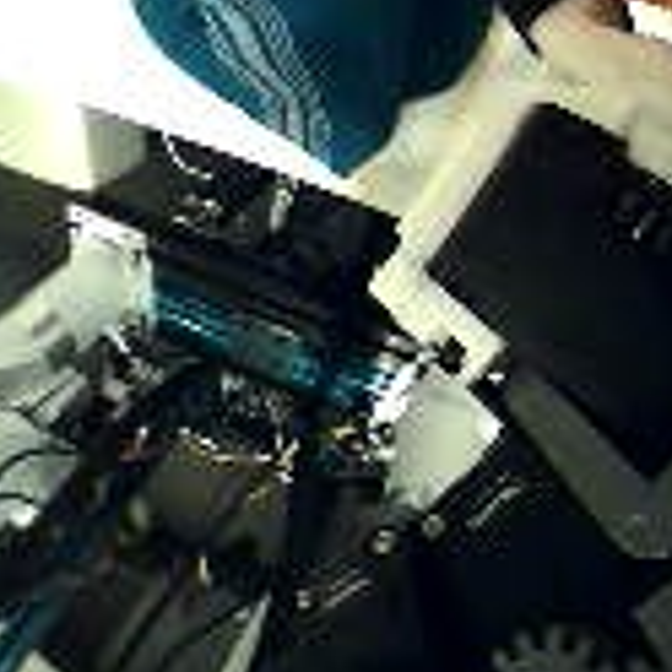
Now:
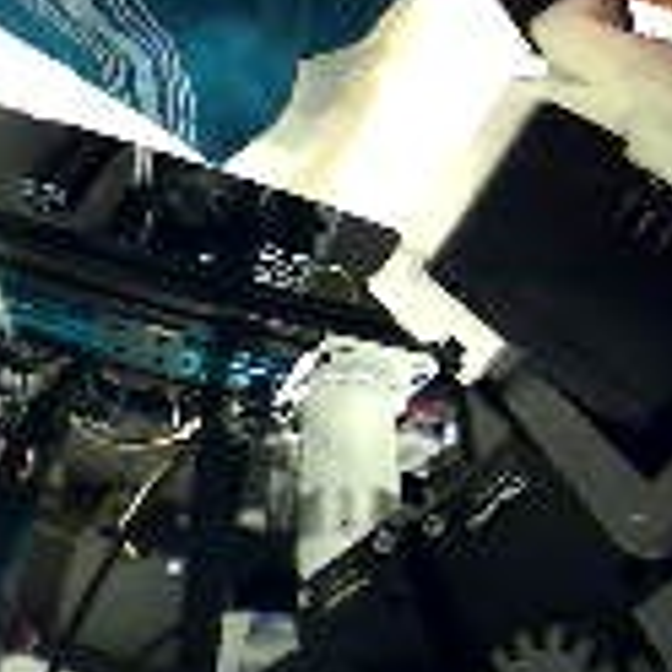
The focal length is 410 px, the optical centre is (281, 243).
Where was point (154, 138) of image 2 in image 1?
[295, 166]
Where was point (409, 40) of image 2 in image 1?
[490, 88]
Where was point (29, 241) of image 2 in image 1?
[186, 244]
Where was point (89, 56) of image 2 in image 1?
[253, 98]
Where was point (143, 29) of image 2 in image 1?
[295, 77]
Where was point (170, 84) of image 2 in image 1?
[313, 120]
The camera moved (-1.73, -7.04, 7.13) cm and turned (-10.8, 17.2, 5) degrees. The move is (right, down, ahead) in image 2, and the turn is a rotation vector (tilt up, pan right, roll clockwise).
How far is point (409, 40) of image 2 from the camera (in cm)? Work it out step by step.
Same point in image 1: (490, 88)
Lens distortion: too large to triangulate
Depth by eye ≈ 25.4 cm
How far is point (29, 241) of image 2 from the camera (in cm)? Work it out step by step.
Same point in image 1: (186, 244)
Lens distortion: too large to triangulate
Depth by eye ≈ 35.6 cm
